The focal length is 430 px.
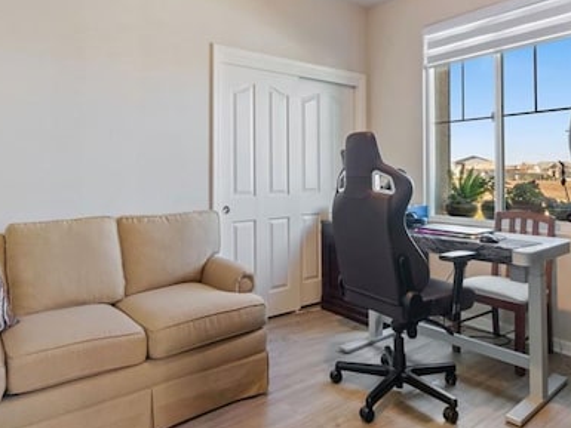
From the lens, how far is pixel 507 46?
118 inches

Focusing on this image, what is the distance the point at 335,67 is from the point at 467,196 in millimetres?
1594

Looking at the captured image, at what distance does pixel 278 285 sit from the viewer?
360 centimetres

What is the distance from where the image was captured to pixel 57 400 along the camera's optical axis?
1.76 metres

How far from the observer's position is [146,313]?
2130 mm

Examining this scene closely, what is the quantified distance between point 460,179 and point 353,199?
1.79 meters

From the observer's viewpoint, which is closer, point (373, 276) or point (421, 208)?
point (373, 276)

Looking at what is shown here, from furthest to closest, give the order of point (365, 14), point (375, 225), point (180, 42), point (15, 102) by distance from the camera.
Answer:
point (365, 14), point (180, 42), point (15, 102), point (375, 225)

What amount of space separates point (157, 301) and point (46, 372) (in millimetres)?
637

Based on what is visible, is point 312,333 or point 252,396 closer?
point 252,396

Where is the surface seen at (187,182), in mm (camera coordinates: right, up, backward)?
(-692, 227, -3054)

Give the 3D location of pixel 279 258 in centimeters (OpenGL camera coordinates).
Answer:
(-5, -36, -360)

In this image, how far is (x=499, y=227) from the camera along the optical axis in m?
2.95

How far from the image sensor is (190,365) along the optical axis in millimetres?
2078

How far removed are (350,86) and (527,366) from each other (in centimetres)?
268

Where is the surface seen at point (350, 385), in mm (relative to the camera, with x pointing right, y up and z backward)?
(356, -929, -2425)

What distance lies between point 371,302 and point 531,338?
32.6 inches

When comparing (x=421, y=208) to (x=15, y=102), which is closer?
(x=15, y=102)

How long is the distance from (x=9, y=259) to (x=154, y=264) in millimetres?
731

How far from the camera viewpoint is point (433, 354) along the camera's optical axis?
2.83 meters

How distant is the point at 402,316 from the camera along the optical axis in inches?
79.8

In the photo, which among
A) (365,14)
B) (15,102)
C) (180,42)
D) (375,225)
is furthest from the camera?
(365,14)

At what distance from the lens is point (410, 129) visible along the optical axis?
371 cm
